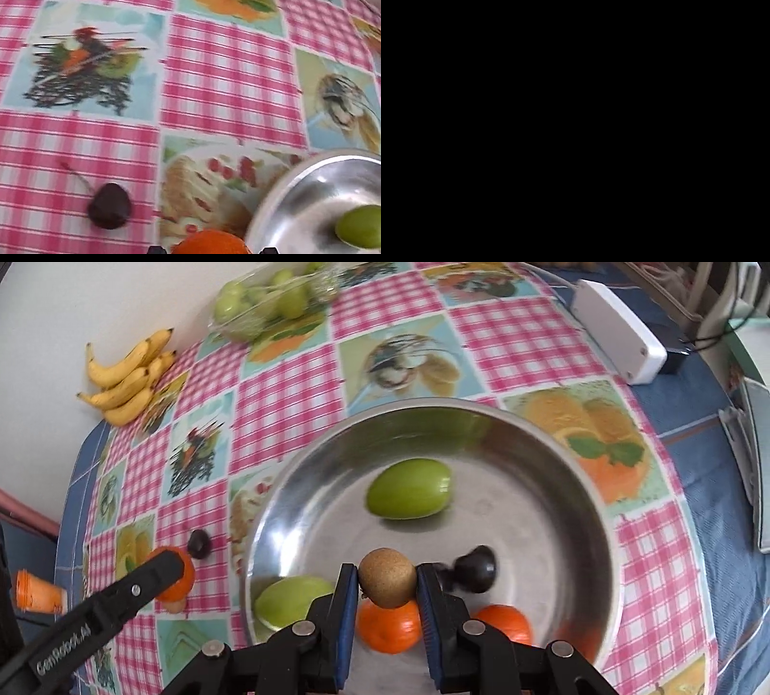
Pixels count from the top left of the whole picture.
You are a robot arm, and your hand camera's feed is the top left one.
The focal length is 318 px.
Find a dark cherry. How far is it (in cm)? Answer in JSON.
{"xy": [109, 206], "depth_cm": 17.5}
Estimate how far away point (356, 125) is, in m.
0.293
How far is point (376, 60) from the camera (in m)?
0.348
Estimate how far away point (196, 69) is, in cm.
25.4
